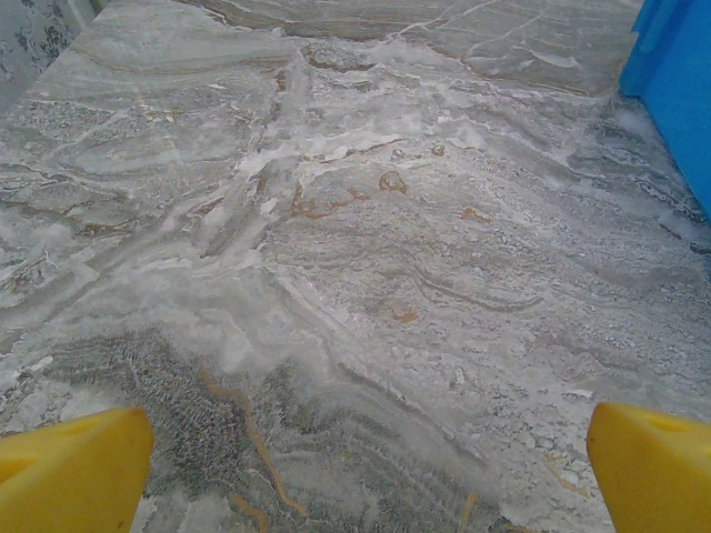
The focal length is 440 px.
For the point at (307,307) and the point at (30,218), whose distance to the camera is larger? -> point at (30,218)
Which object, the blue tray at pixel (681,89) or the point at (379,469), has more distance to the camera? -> blue tray at pixel (681,89)
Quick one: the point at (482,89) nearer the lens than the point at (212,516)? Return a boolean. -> False
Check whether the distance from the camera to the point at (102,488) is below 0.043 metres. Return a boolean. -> False
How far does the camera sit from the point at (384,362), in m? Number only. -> 0.159
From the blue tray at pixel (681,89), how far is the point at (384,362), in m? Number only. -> 0.197
